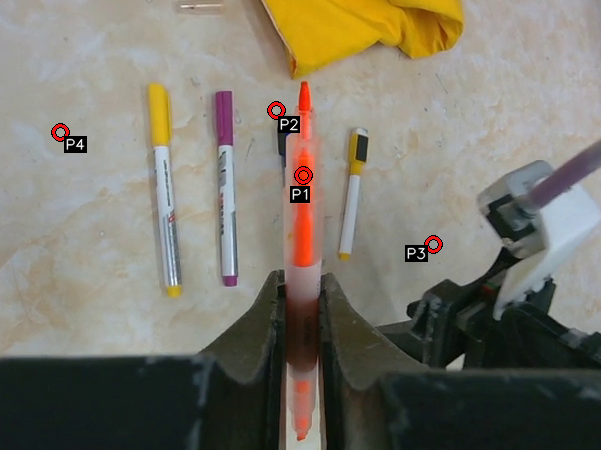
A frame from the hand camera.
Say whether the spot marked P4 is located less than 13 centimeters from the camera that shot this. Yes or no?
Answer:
no
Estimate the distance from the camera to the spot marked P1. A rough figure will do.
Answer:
9 centimeters
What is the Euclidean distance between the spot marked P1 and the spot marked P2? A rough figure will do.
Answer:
25 centimeters
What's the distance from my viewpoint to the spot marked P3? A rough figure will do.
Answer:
40 centimeters
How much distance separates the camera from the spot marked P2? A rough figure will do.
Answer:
33 centimeters
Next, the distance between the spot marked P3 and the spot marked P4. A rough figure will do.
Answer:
32 centimeters
